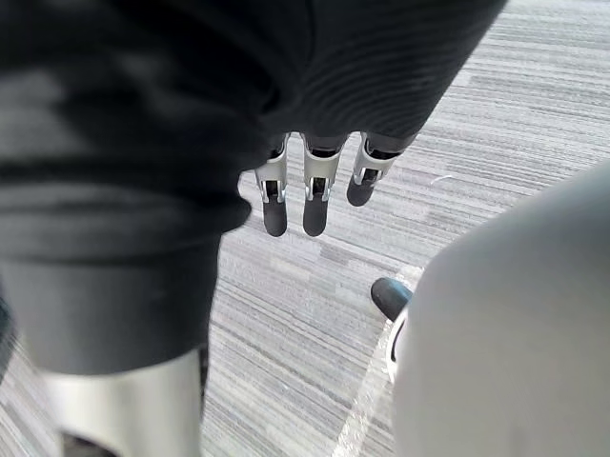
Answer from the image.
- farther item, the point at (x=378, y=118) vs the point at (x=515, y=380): the point at (x=515, y=380)
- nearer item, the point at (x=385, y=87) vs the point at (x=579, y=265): the point at (x=385, y=87)
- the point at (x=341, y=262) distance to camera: 571 millimetres
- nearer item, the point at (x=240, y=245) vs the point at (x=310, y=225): the point at (x=310, y=225)
